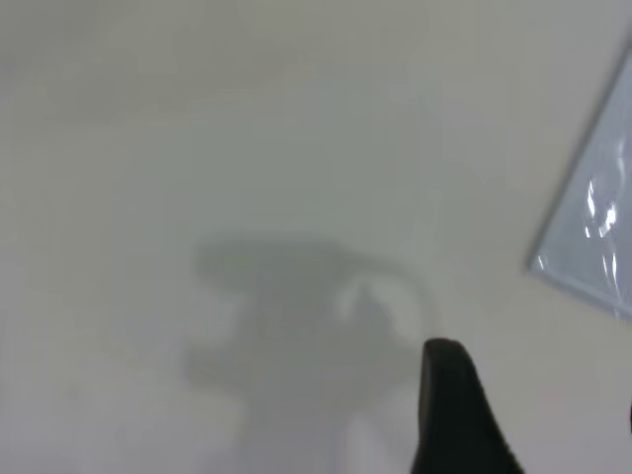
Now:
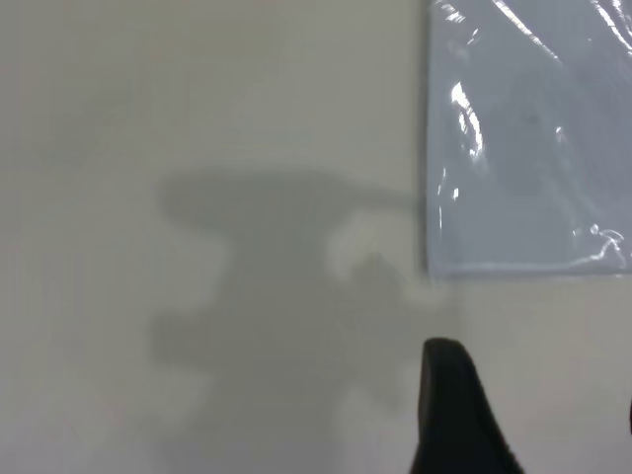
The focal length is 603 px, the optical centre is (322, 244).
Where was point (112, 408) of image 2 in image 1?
[238, 348]
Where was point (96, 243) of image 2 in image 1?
[266, 216]
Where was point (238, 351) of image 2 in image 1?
[349, 333]
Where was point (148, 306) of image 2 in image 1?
[290, 276]
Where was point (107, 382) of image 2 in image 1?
[241, 326]
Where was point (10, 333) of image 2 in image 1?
[182, 265]
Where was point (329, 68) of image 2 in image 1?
[482, 134]
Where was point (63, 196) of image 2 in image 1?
[254, 174]
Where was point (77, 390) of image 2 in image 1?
[217, 325]
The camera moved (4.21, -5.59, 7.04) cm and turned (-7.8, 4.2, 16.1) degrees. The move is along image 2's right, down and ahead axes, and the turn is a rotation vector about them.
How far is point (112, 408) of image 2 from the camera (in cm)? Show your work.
In image 1: (238, 348)
Lens distortion: small
Without the rotation = (238, 348) rotated by (7.8, -4.2, -16.1) degrees = (215, 292)
Disparity in y = 292 - 408 = -116 px
Pixels from centre = 292 - 244 = 48 px
Depth = (focal length * move down - pixels from centre * move ahead) / disparity = (603 * (-5.59) - 48 * 7.04) / (-116) = (-3370.77 - 337.92) / (-116) = -3708.69 / (-116) = 32.0 cm
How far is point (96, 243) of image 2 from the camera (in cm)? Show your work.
In image 1: (266, 216)
Lens distortion: small
Without the rotation = (266, 216) rotated by (7.8, -4.2, -16.1) degrees = (203, 157)
Disparity in x = 203 - 96 = 107 px
Pixels from centre = 203 - 322 = -119 px
Depth = (focal length * move right - pixels from centre * move ahead) / disparity = (603 * 4.21 - (-119) * 7.04) / 107 = (2538.63 - (-837.76)) / 107 = 3376.39 / 107 = 31.6 cm
